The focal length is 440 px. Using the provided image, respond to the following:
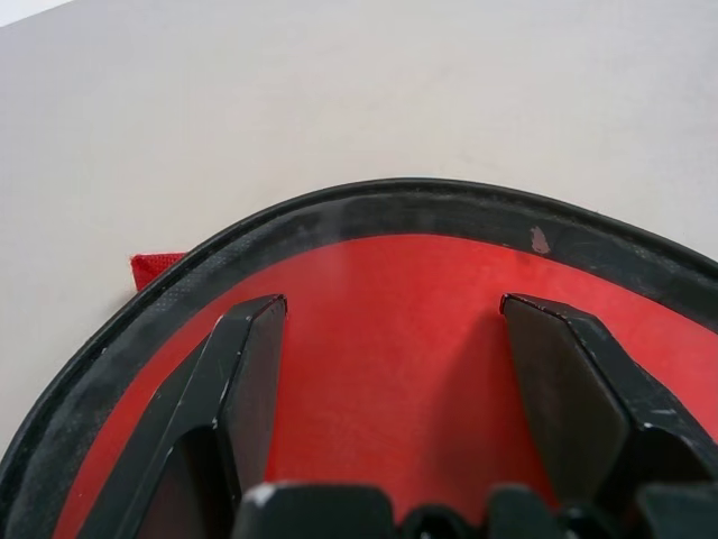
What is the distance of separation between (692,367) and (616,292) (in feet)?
0.078

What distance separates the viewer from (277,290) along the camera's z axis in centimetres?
12.0

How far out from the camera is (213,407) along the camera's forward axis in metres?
0.062

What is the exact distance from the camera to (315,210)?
0.134 meters

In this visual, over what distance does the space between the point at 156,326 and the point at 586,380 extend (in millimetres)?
98

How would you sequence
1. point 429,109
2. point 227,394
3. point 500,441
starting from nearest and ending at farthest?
1. point 227,394
2. point 500,441
3. point 429,109

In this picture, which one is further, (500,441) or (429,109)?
(429,109)

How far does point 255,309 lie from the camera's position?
9.4 cm

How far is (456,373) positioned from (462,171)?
3.53 inches

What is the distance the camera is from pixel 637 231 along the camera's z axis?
0.118 m

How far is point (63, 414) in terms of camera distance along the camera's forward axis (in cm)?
9.6

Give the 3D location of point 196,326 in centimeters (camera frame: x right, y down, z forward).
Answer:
(-4.2, 1.4, 11.3)

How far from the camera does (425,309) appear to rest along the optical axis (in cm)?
11.5

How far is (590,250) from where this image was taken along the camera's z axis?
121 millimetres

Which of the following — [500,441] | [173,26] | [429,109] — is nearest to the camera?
[500,441]

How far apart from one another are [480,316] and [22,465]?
10.7cm

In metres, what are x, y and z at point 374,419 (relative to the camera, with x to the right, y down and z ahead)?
(0.003, 0.032, 0.097)

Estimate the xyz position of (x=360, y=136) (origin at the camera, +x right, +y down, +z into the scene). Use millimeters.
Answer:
(1, -57, 184)

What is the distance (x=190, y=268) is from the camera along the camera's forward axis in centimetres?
12.4

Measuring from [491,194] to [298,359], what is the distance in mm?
76

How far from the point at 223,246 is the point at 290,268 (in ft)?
0.069

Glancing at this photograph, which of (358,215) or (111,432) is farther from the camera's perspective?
(358,215)

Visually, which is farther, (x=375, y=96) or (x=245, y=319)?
(x=375, y=96)
